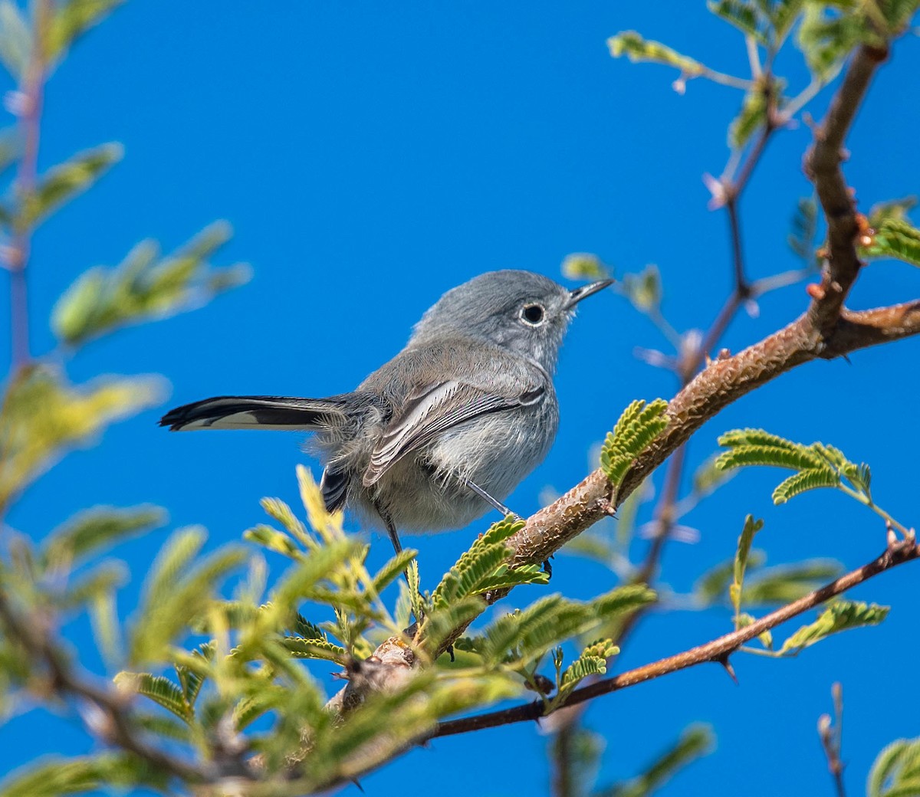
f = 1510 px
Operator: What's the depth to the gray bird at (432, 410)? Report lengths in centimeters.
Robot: Approx. 32.3 centimetres
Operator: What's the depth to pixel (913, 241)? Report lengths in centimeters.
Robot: Approx. 20.1 centimetres
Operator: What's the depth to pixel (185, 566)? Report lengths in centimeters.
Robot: Approx. 15.9 centimetres
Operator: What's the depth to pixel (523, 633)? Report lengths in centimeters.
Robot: Approx. 18.4 centimetres
